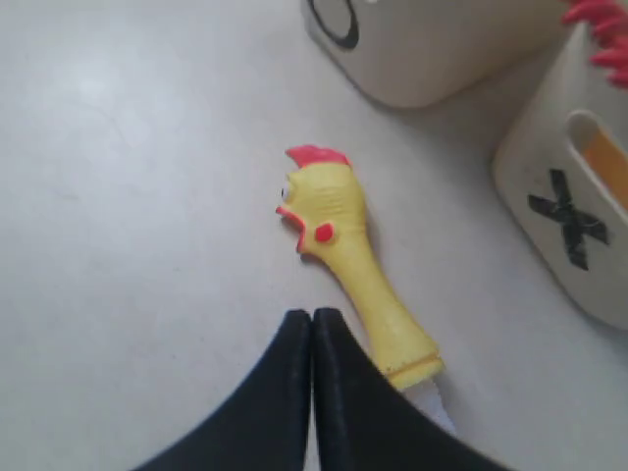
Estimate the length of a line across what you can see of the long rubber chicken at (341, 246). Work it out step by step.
Real size ≈ 16.8 cm
Opposite edges: (294, 148), (407, 385)
Size in pixels = √((407 − 294)² + (385 − 148)²) = 263 px
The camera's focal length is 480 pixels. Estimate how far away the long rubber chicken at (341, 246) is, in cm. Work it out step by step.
Depth = focal length × real size / size in pixels = 480 × 16.8 / 263 = 30.7 cm
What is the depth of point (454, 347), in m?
0.298
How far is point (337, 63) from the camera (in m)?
0.394
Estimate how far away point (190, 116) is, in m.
0.364
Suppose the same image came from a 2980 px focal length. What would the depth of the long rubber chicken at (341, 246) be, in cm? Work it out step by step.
Depth = focal length × real size / size in pixels = 2980 × 16.8 / 263 = 190.4 cm
